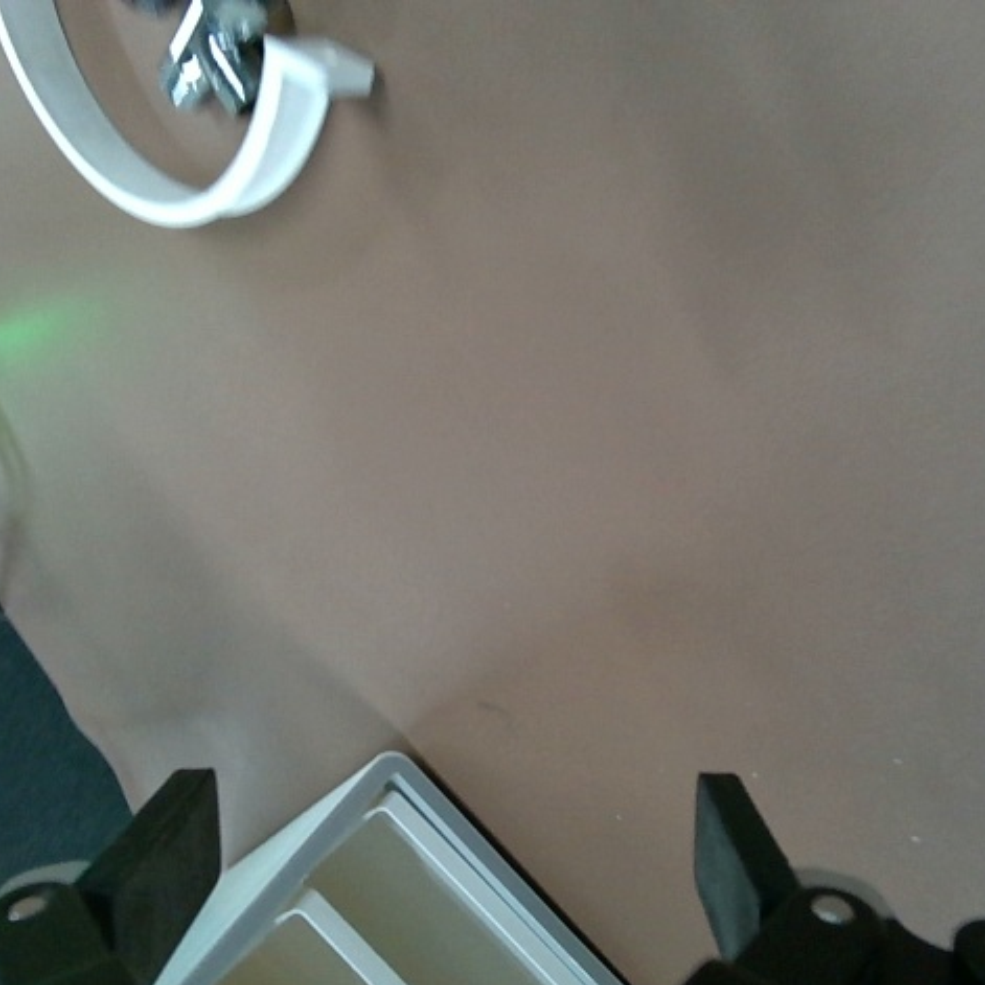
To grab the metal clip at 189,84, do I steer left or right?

left

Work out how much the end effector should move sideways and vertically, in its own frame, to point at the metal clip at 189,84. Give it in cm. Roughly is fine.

10 cm left / 20 cm up

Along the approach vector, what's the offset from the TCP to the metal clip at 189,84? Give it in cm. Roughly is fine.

14 cm

